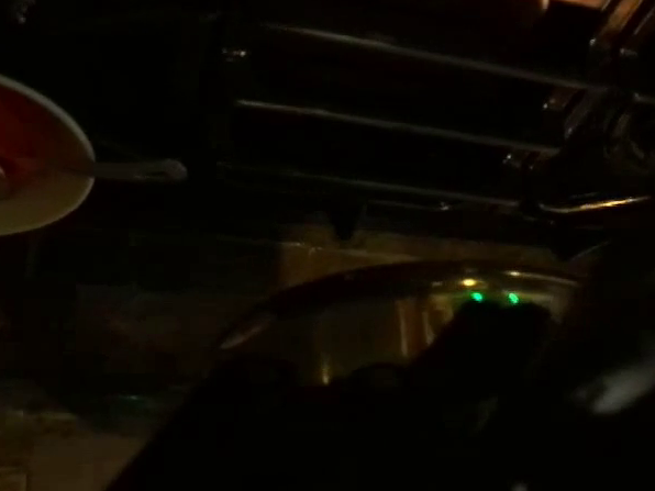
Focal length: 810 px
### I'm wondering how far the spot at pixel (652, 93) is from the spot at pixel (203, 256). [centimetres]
32.1 cm

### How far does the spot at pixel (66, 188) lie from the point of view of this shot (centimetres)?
34.8 cm

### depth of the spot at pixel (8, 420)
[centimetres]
43.7 cm

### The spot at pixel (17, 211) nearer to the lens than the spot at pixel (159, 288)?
Yes

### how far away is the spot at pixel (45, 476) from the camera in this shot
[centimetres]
47.5 cm

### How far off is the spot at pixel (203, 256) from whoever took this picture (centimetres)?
59.2 cm

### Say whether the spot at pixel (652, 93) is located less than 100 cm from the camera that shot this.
Yes

